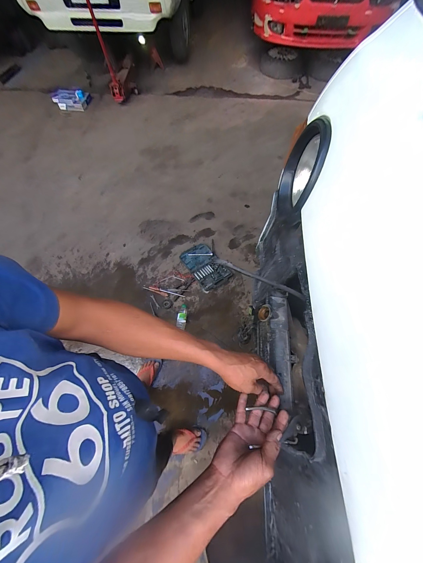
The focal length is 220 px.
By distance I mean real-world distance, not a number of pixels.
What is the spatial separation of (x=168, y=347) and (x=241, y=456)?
213 mm

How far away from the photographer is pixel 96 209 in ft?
5.930

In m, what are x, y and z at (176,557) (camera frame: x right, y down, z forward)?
(-0.044, 0.348, 0.278)

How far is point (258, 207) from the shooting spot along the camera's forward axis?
1.925 meters

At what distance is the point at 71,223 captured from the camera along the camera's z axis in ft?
5.789

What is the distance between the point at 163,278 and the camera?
61.53 inches

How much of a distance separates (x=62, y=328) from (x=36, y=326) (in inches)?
1.68

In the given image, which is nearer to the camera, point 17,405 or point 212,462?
point 17,405

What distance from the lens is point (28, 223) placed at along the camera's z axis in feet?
5.611

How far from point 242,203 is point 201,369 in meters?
1.345

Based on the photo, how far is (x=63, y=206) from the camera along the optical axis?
1.795m

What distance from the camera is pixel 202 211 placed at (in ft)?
6.007

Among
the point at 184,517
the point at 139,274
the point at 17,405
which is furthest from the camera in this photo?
the point at 139,274

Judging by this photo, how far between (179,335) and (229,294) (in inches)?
44.91

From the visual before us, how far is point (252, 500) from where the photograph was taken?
92.6cm

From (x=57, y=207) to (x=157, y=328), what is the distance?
6.398 feet

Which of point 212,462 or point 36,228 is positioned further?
point 36,228

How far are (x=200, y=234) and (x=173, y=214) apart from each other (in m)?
0.285

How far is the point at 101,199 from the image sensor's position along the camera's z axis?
181.2cm

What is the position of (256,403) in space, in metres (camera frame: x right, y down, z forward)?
(0.086, 0.234, 0.423)

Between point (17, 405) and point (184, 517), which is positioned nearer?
point (17, 405)

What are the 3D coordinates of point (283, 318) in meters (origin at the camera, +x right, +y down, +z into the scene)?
(0.178, 0.093, 0.547)

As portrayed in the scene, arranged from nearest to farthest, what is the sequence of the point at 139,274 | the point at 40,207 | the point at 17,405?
the point at 17,405
the point at 139,274
the point at 40,207
